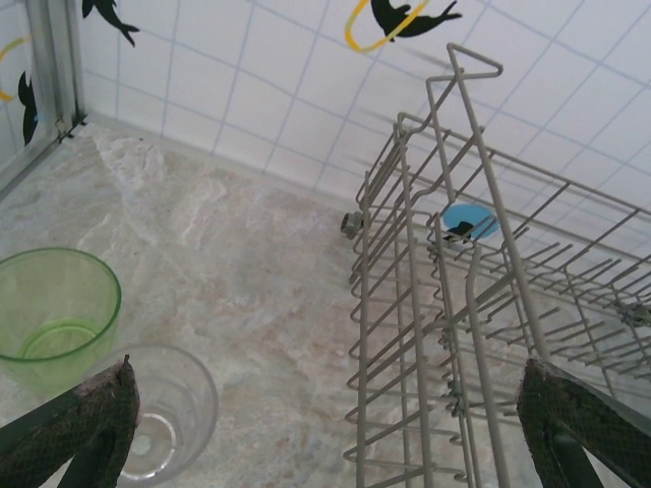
From the gripper's fingertips, is the green cup at (59,294) farther than 5 inches away in a straight line? True or false?
Answer:
true
To head to the green cup at (59,294), should the dish rack at (439,414) move down or up in the image?
Answer:
up
Keeping the green cup at (59,294) where it is, which way must the dish rack at (439,414) be moved to reach it, right or left?
Answer:
left
